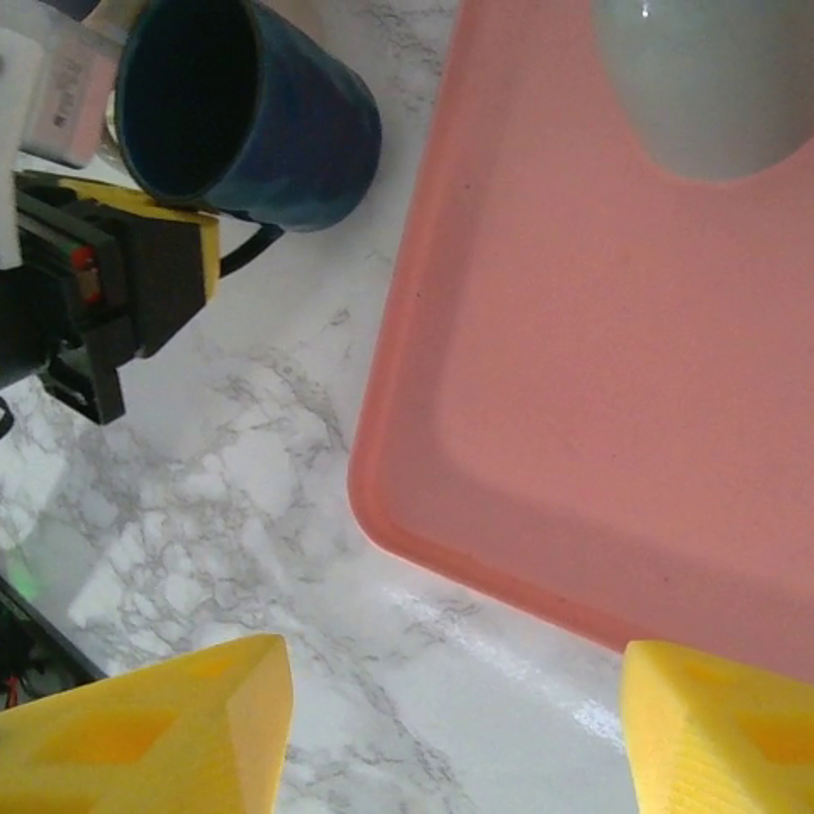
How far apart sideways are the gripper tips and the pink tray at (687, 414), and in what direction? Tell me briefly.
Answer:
Looks like 9.1 cm right.
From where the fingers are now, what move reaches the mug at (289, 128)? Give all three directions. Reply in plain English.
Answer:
6.9 cm left, 6.4 cm up and 22.1 cm forward in the hand's frame.
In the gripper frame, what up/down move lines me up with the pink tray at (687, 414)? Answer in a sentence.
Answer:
The up/down move of the end effector in its own frame that lines it up with the pink tray at (687, 414) is 3.9 cm down.
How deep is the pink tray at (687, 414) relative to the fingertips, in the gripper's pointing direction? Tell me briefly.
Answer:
About 17.2 cm, forward only.
